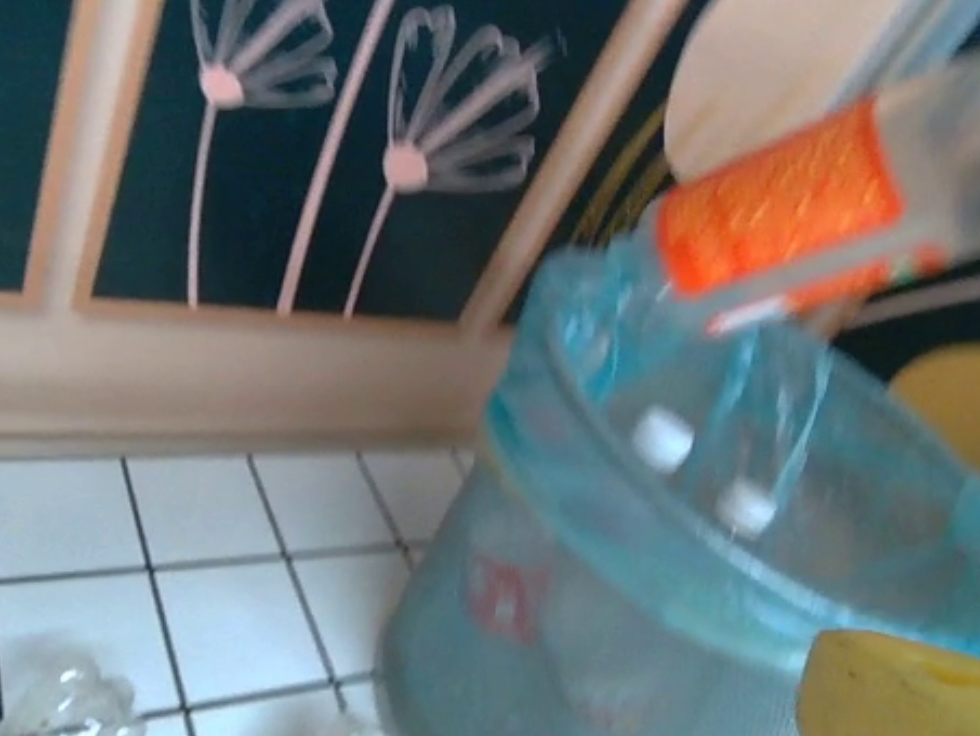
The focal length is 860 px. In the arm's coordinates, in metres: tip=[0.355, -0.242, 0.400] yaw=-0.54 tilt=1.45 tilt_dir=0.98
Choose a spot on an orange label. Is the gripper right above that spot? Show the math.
Orange label: at (814, 191)
Going straight down, the gripper lands: below the picture
Offset right in the picture ≈ 0.138 m
Offset up in the picture ≈ 0.196 m
Picture right, in the arm's axes = (cos(yaw), sin(yaw)) = (cos(-0.54), sin(-0.54)) = (0.858, -0.514)
Picture up, in the arm's axes = (-sin(yaw), cos(yaw)) = (0.514, 0.858)
Move = offset right · picture right + offset up · picture up = 0.138 · (0.858, -0.514) + 0.196 · (0.514, 0.858) = (0.219, 0.097) m
Goal = tip + move = (0.355, -0.242) + (0.219, 0.097) = (0.574, -0.145) m
Distance to move = √(0.219² + 0.097²) = 0.240 m
Lined up (within 0.02 m)? 0.240 ≥ 0.02, so no
